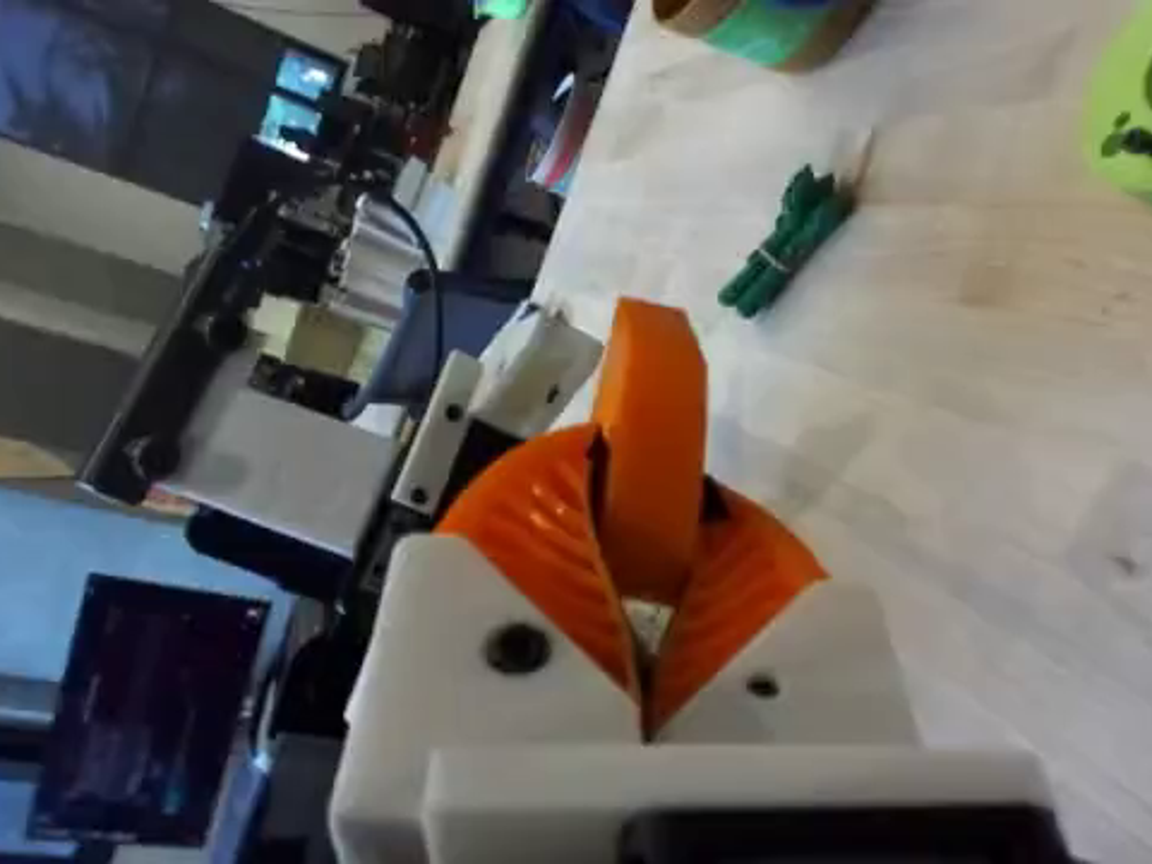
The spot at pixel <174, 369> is 0.293 m above the work surface.
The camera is 0.258 m above the work surface.
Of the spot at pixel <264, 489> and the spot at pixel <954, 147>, the spot at pixel <954, 147> is lower.
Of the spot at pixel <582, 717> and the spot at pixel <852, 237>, the spot at pixel <852, 237> is lower.
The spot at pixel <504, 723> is 0.222 m above the work surface.
